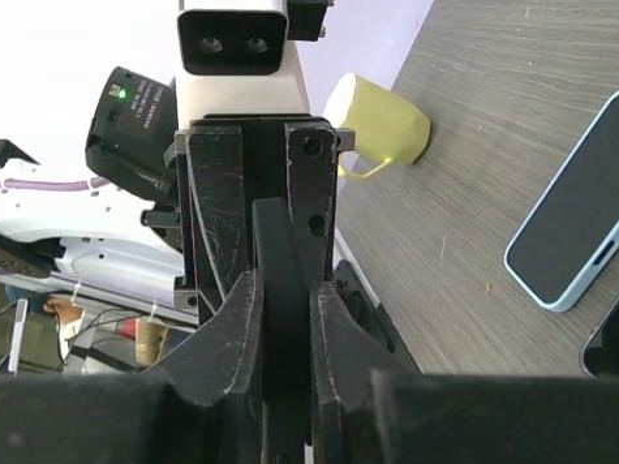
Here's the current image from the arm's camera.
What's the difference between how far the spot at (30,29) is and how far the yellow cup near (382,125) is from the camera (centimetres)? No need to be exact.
13
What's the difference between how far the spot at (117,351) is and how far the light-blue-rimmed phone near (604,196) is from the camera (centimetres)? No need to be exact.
64
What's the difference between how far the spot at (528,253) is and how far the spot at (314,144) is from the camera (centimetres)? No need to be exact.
17
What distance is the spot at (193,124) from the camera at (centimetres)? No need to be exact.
21
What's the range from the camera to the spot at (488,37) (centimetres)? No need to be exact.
55
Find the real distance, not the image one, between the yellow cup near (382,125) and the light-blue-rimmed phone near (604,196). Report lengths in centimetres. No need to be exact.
27
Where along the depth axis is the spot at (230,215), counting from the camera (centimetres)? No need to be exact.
20
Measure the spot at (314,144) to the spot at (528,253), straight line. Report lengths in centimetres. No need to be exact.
24
